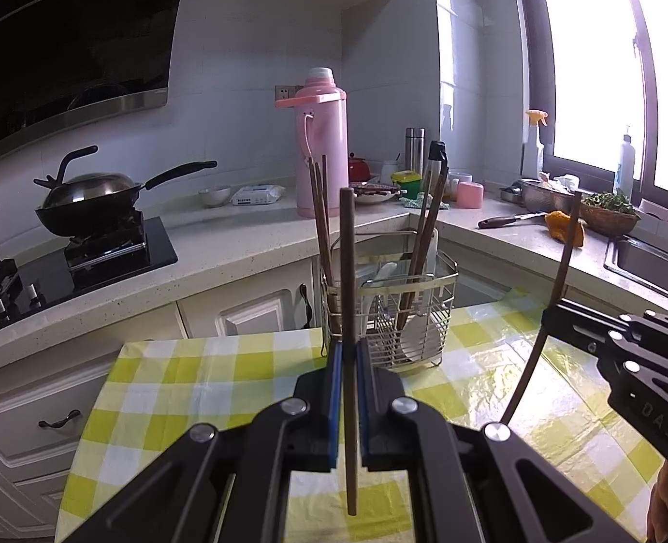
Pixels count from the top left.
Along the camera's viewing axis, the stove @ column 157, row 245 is 22.8 inches out.
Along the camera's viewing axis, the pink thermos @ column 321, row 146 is 25.1 inches out.
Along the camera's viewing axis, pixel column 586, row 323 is 4.4 inches out.
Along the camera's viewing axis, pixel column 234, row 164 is 39.5 inches out.
